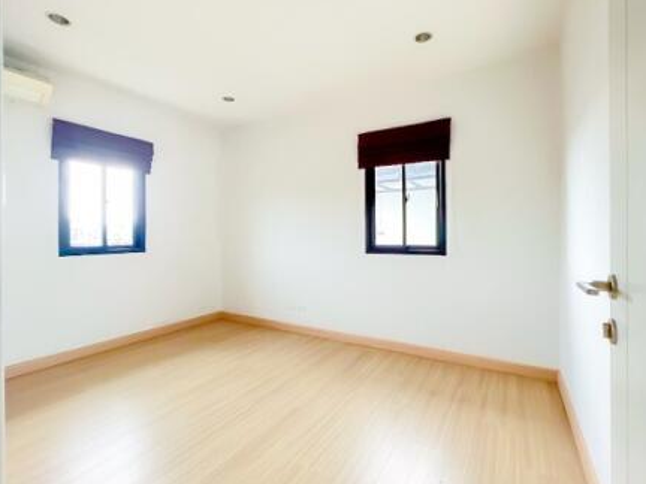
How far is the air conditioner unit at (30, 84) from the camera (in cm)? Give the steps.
Endpoints: (1, 81), (52, 93)
Real span ≈ 40.6 cm
Apparent span = √((52 − 1)² + (93 − 81)²) = 52 px
Focal length ≈ 320 px
Depth = focal length × real span / apparent span = 320 × 40.6 / 52 = 249.8 cm
